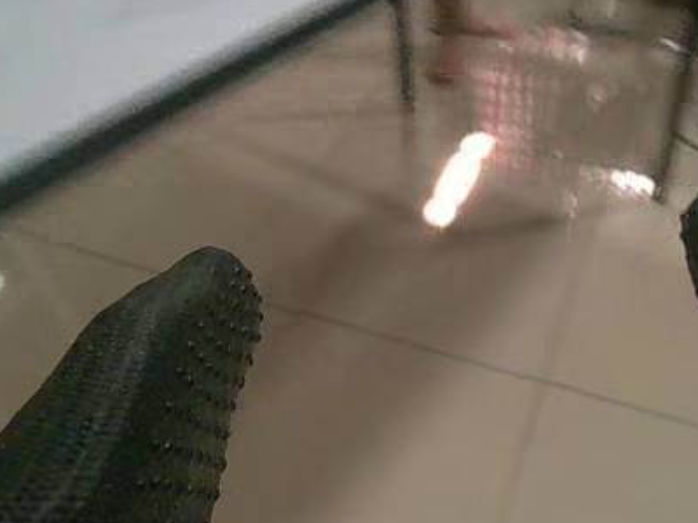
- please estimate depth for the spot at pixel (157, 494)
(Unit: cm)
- 7.2 centimetres
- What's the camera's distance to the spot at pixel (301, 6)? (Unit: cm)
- 33.2 centimetres
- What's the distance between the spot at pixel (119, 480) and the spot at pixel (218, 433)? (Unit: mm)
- 25 millimetres
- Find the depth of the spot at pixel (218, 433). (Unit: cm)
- 9.0 centimetres
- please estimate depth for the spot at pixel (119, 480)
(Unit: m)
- 0.066 metres
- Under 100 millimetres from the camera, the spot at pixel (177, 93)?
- no
